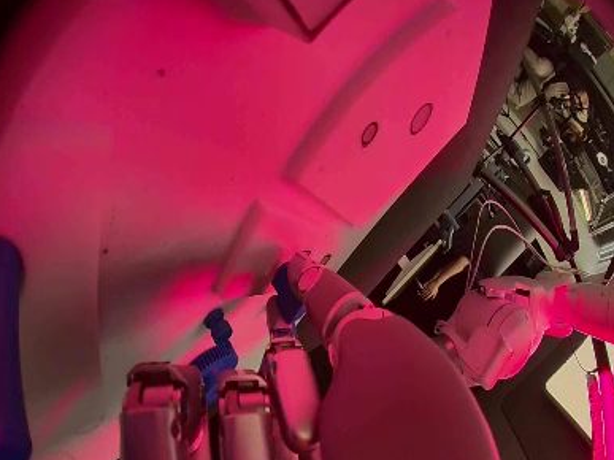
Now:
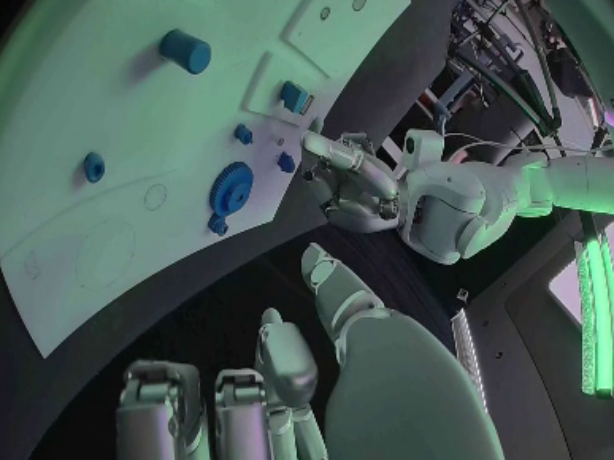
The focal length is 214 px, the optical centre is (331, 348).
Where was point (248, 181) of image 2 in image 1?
[229, 369]
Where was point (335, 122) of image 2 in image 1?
[352, 265]
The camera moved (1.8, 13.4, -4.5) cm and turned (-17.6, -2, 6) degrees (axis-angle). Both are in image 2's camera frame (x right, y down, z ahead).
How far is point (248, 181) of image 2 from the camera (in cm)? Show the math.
Match in image 1: (229, 369)
Lens distortion: too large to triangulate
Depth ~ 22.2 cm
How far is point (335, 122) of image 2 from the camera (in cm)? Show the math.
Match in image 1: (352, 265)
Lens distortion: too large to triangulate
Depth ~ 29.5 cm
